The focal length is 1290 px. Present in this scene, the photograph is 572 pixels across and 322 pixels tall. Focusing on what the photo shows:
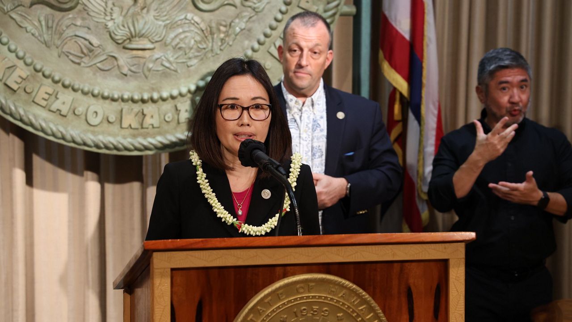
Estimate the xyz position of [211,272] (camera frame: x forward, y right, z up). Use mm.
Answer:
(3021, -175, -261)

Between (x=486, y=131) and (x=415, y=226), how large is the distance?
756 mm

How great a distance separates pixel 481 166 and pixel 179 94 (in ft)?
5.47

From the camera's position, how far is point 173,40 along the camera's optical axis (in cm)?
671

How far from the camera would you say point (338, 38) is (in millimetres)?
7367

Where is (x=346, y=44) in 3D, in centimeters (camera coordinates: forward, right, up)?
(738, 35, 67)

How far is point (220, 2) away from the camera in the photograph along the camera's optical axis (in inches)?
269

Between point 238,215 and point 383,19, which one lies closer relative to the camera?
point 238,215

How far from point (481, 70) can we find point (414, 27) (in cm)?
63

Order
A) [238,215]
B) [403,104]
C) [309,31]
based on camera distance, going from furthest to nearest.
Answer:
1. [403,104]
2. [309,31]
3. [238,215]

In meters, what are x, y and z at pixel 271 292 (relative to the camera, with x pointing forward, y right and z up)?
(2.99, -0.03, -0.30)

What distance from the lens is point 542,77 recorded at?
7.56m

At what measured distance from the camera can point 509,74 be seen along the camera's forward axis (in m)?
6.40

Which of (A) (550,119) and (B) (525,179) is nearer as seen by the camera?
(B) (525,179)

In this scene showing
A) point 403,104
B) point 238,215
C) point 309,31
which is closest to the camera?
point 238,215

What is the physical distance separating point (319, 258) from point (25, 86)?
143 inches

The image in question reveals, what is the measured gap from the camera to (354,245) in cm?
311

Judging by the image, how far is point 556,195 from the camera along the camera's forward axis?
6070 mm

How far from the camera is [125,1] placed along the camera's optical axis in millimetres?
6668

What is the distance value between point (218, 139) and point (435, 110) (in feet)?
8.94

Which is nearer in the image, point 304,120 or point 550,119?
point 304,120

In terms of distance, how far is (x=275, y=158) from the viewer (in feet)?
15.1

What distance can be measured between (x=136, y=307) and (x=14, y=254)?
2846mm
